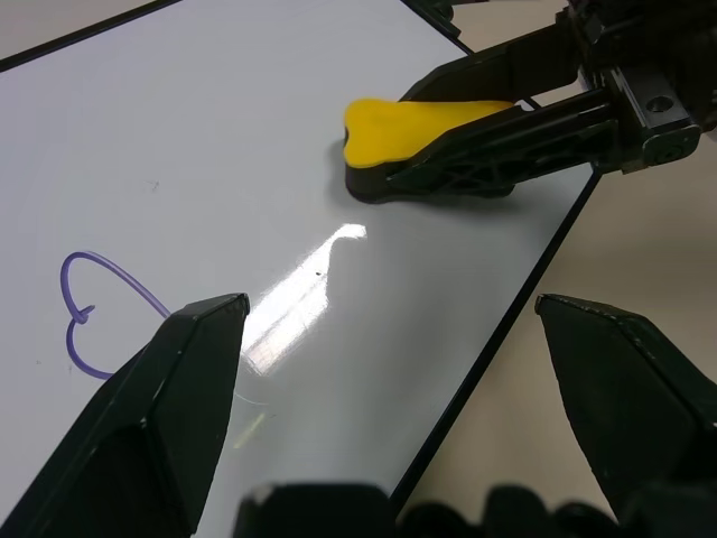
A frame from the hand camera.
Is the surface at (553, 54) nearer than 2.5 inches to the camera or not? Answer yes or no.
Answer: no
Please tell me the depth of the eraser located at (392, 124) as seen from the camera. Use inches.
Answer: 6.6 inches
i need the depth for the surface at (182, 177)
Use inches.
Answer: 6.8 inches
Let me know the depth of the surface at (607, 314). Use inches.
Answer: 3.1 inches
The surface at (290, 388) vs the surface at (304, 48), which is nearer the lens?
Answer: the surface at (290, 388)
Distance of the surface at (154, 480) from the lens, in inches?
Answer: 2.5 inches
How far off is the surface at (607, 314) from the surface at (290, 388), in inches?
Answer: 4.1 inches
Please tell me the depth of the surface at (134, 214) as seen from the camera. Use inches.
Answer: 6.3 inches
